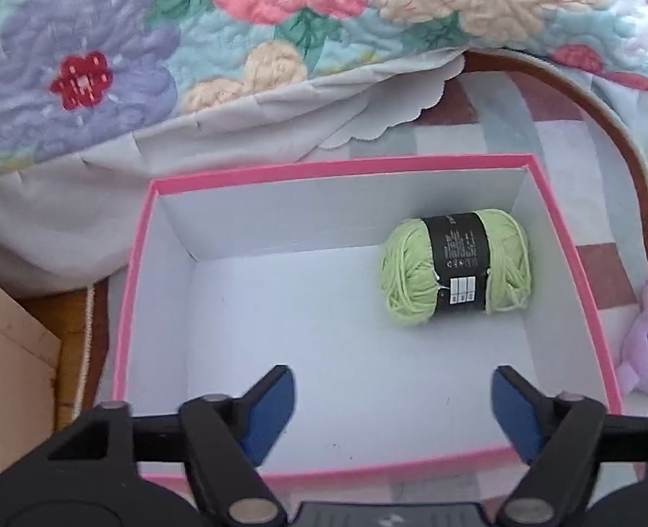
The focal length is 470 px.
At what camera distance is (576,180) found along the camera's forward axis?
0.41 metres

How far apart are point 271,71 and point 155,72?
0.09 metres

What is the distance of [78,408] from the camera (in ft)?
1.15

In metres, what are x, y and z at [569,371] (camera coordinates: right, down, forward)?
(0.162, 0.073, 0.276)

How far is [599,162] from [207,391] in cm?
40.5

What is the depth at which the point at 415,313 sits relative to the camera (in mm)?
329

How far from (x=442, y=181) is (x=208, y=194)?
17.3 centimetres

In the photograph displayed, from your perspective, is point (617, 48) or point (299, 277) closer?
point (617, 48)

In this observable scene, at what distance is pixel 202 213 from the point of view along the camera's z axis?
0.35 m

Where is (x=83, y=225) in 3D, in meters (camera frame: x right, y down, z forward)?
(-0.210, -0.033, 0.369)

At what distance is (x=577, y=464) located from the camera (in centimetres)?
6.6

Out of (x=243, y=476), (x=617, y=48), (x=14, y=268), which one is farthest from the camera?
(x=14, y=268)

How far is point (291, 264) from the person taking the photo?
0.40m

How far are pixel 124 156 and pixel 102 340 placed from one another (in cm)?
16.0

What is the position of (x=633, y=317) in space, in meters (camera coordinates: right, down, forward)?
(0.278, 0.049, 0.357)

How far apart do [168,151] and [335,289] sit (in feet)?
0.58

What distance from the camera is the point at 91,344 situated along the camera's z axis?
380mm

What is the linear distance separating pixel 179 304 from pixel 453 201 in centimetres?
23.1

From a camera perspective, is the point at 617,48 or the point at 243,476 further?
the point at 617,48

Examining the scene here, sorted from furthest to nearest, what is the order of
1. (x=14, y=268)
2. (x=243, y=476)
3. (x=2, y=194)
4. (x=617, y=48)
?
(x=14, y=268) → (x=2, y=194) → (x=617, y=48) → (x=243, y=476)

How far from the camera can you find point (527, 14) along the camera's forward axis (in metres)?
0.28

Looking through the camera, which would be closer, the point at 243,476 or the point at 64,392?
the point at 243,476

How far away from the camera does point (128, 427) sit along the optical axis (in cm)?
8.7
